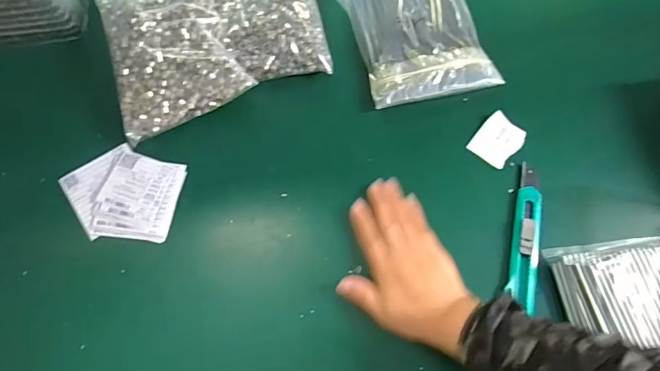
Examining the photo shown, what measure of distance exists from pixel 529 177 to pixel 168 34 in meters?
0.430

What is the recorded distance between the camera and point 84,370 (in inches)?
15.49

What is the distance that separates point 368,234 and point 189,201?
7.60 inches

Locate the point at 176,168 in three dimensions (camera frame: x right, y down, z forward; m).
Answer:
(-0.168, -0.018, 0.464)

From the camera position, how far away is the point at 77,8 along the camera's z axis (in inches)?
20.45

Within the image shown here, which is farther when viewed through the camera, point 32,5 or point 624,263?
point 32,5

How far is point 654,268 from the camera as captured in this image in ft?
1.363

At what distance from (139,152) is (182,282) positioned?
15.4 cm

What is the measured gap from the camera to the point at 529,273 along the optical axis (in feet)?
1.406

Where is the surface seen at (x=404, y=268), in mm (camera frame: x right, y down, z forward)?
(72, 79, 409)

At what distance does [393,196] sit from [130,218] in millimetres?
275

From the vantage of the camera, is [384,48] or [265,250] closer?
[265,250]

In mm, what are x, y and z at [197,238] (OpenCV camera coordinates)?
(-137, 54, 439)

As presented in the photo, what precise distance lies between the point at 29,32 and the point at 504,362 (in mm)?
605

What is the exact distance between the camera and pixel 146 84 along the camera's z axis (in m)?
0.457

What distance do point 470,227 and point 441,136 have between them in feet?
0.360

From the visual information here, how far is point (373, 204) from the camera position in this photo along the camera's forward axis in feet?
1.456

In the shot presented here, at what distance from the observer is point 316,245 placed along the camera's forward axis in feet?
1.448

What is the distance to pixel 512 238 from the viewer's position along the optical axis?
441mm

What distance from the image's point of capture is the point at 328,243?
1.452ft
